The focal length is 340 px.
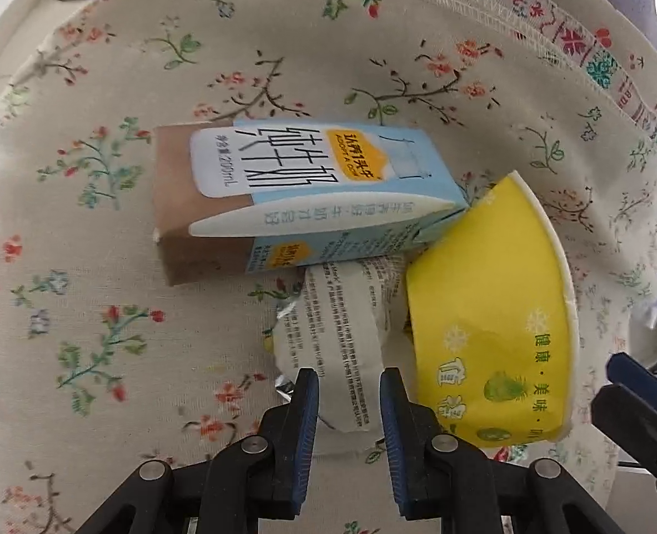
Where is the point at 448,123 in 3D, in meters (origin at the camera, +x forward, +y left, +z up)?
(0.164, -0.063, 0.078)

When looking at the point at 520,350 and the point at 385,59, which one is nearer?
the point at 520,350

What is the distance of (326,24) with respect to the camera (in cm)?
13.1

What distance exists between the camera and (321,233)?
0.12 metres

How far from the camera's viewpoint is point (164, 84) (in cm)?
13.9

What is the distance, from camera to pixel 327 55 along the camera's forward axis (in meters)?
0.15

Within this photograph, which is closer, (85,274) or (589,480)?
(85,274)

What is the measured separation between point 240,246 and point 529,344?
0.10m

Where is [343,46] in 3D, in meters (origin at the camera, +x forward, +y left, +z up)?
(0.141, -0.005, 0.107)

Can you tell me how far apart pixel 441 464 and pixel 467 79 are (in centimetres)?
15.8

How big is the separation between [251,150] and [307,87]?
0.08 metres

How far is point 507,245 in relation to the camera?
11.9 centimetres

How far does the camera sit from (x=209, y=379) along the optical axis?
127 mm

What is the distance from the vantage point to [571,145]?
150 millimetres

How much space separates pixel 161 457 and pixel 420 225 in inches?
5.68

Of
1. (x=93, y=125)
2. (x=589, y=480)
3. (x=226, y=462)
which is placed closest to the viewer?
(x=226, y=462)

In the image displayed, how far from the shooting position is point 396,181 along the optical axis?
0.13 m

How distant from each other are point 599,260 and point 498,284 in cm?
19.3

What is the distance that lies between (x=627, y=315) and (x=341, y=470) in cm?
41.9

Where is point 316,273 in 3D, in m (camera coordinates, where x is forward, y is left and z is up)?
(0.139, 0.005, -0.002)

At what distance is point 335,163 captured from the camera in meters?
0.12

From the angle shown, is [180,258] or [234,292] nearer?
[180,258]

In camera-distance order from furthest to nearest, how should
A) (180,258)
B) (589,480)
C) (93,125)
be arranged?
1. (589,480)
2. (93,125)
3. (180,258)
